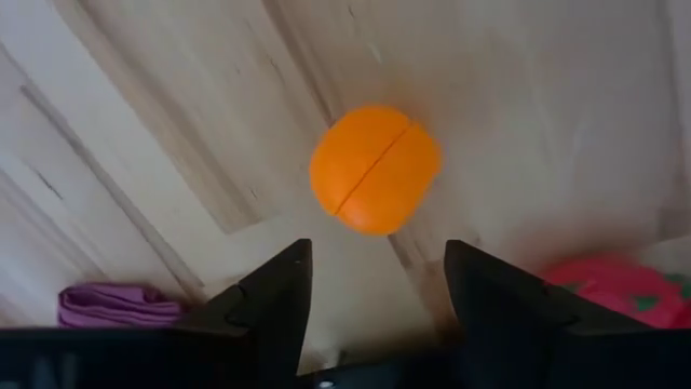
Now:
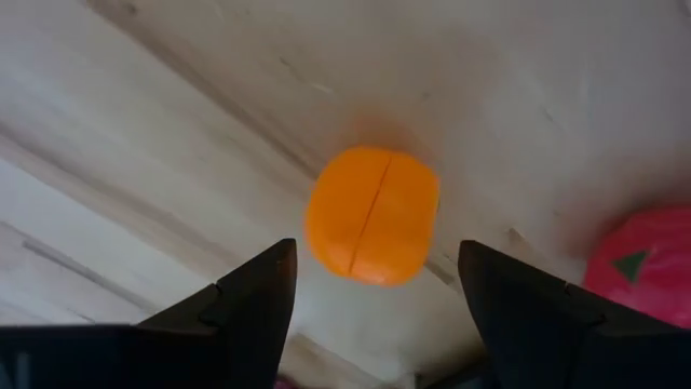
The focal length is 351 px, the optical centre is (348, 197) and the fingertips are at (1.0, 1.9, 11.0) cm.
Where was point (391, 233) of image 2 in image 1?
[391, 184]
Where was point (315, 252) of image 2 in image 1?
[314, 184]
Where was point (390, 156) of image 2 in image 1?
[408, 122]
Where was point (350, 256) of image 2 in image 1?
[344, 195]
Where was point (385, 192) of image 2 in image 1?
[395, 150]
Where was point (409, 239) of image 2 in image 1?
[404, 195]
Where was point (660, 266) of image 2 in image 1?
[593, 295]
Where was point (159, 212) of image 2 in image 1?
[176, 107]
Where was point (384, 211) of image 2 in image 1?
[392, 164]
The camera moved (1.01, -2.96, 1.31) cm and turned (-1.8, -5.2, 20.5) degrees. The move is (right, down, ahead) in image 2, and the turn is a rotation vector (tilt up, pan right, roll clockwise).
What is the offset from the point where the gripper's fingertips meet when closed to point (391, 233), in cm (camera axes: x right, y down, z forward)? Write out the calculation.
In image 1: (391, 184)
Lens distortion: small
Without the rotation = (391, 184) rotated by (1.8, 5.2, -20.5) degrees = (414, 153)
Shift in y = 153 − 233 = -80 px
Pixels from centre = 153 − 197 = -44 px
Depth = (focal length × move down − pixels from centre × move ahead) ÷ shift = (351 × (-2.96) − (-44) × 1.31) ÷ (-80) = (-1038.96 − (-57.64)) ÷ (-80) = -981.32 ÷ (-80) = 12.3 cm
Right of the camera = (x − centre x) × depth ÷ focal length = (391 − 348) × 12.3 ÷ 351 = 1.5 cm
Down from the camera = (y − centre y) × depth ÷ focal length = (233 − 197) × 12.3 ÷ 351 = 1.3 cm
From the fingertips = (right, down, depth) − fingertips = (1.5, 1.3, 12.3) − (1.0, 1.9, 11.0) = (0.5, -0.6, 1.3) cm
Between the fingers? maybe
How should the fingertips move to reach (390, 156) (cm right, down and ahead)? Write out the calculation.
In image 1: (408, 122)
Lens distortion: small
Without the rotation = (408, 122) rotated by (1.8, 5.2, -20.5) degrees = (408, 87)
Shift in y = 87 − 156 = -69 px
Pixels from centre = 87 − 197 = -110 px
Depth = (focal length × move down − pixels from centre × move ahead) ÷ shift = (351 × (-2.96) − (-110) × 1.31) ÷ (-69) = (-1038.96 − (-144.1)) ÷ (-69) = -894.86 ÷ (-69) = 13.0 cm
Right of the camera = (x − centre x) × depth ÷ focal length = (390 − 348) × 13.0 ÷ 351 = 1.6 cm
Down from the camera = (y − centre y) × depth ÷ focal length = (156 − 197) × 13.0 ÷ 351 = -1.5 cm
From the fingertips = (right, down, depth) − fingertips = (1.6, -1.5, 13.0) − (1.0, 1.9, 11.0) = (0.6, -3.4, 2.0) cm
Between the fingers? no
